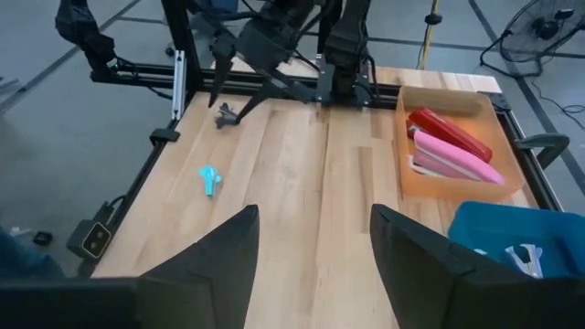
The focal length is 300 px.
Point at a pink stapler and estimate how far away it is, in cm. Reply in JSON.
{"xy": [440, 156], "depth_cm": 52.4}
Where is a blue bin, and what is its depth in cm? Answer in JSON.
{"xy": [490, 228], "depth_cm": 48.5}
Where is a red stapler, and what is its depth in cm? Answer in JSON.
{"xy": [423, 120], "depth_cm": 59.1}
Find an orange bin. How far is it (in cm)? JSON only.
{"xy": [463, 106], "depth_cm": 65.2}
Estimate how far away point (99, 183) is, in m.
1.639
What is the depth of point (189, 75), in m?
0.707
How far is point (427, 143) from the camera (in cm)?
52.5
